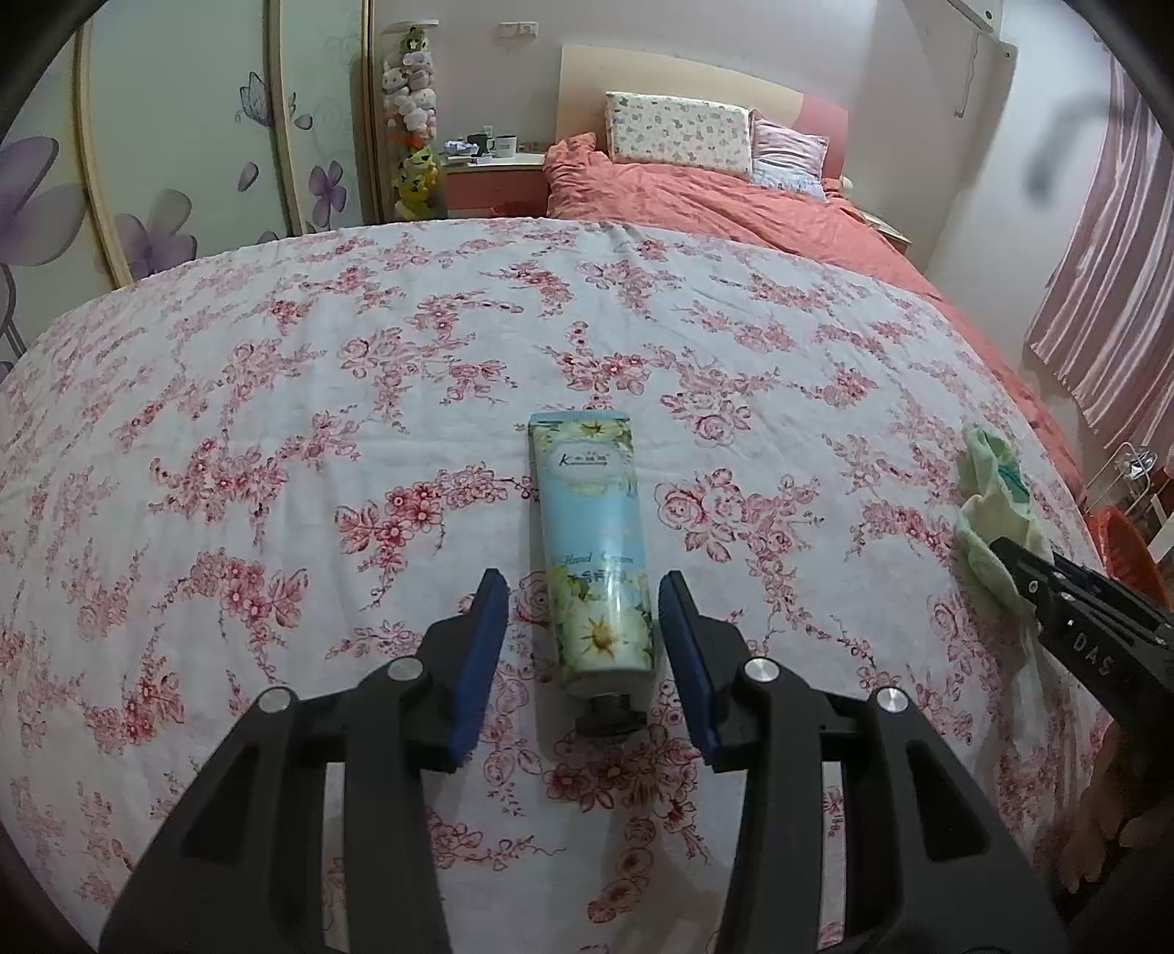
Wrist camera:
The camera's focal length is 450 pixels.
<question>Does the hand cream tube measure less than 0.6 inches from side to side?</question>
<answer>no</answer>
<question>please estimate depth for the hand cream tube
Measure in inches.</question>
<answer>In camera coordinates, the hand cream tube has a depth of 4.8 inches.</answer>
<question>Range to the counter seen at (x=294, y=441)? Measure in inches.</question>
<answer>The camera is separated from the counter by 6.1 inches.</answer>
